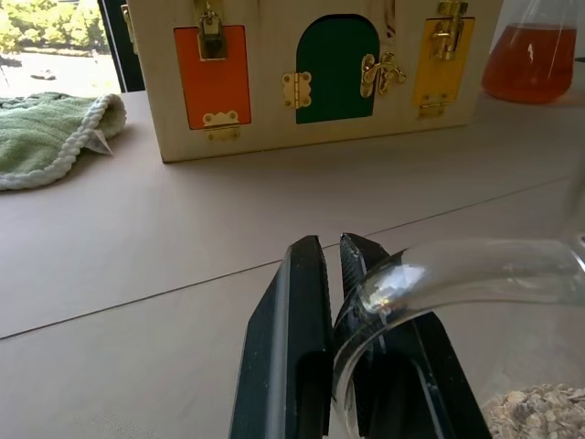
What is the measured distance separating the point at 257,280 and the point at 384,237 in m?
0.08

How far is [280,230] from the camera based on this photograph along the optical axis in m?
0.22

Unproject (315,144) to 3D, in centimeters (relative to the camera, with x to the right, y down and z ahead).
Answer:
(2.0, -6.8, 32.0)

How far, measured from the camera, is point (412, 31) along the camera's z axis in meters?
0.29

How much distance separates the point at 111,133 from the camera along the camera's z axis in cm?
32.8

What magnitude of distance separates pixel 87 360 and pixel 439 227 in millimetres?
202

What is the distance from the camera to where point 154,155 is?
0.30 m

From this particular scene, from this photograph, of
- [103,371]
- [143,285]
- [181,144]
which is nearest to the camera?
[103,371]

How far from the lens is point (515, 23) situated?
39.6 cm

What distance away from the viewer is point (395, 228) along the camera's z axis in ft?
0.74

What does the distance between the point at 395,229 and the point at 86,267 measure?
0.589 ft

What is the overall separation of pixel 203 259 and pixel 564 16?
1.430 ft

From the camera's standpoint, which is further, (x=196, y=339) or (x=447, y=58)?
(x=447, y=58)

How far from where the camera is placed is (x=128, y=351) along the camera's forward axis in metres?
0.15

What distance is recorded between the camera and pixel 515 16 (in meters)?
0.40

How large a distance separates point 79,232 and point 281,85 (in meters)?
0.18

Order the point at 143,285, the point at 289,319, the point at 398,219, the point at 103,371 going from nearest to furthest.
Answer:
1. the point at 289,319
2. the point at 103,371
3. the point at 143,285
4. the point at 398,219

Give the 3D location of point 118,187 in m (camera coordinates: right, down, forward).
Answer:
(-0.129, -0.025, 0.264)

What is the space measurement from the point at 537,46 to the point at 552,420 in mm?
411

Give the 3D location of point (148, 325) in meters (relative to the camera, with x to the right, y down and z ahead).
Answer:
(-0.066, 0.048, 0.164)

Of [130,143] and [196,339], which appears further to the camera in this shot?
[130,143]

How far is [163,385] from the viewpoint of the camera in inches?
5.52

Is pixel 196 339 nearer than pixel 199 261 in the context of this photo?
Yes
